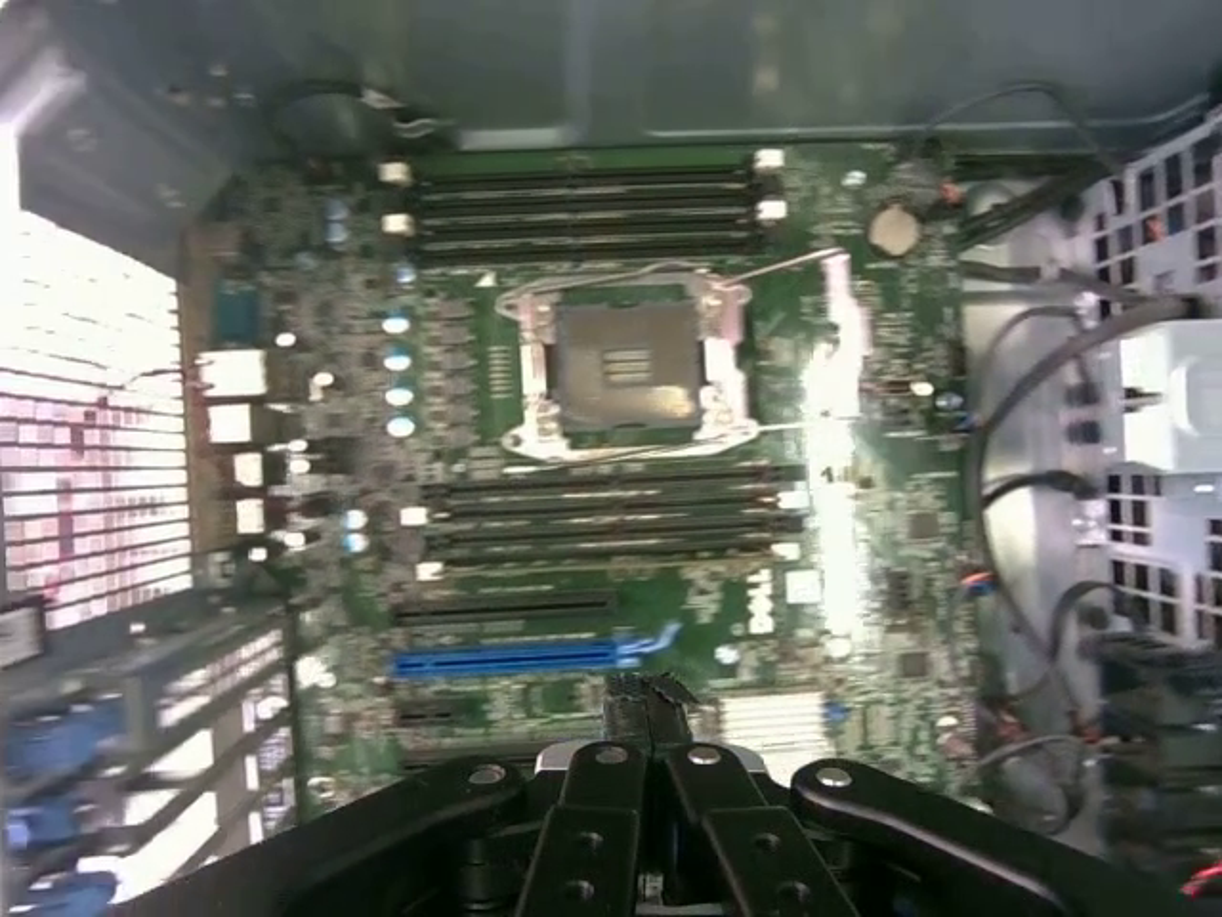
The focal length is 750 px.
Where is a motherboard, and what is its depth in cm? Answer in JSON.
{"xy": [631, 411], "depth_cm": 30.7}
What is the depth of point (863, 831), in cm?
9.3
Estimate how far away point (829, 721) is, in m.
0.310
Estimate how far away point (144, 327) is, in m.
0.248
